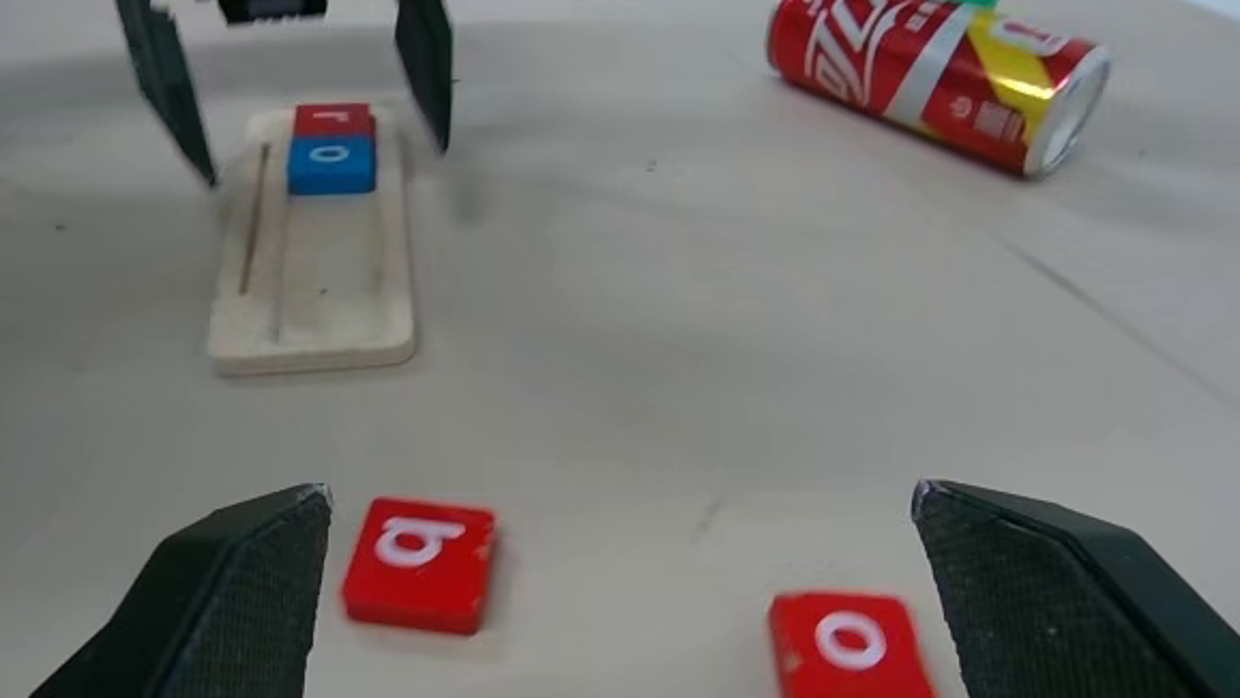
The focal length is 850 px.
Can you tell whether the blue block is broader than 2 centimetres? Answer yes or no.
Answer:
Yes.
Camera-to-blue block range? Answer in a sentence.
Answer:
The camera is 30.6 centimetres from the blue block.
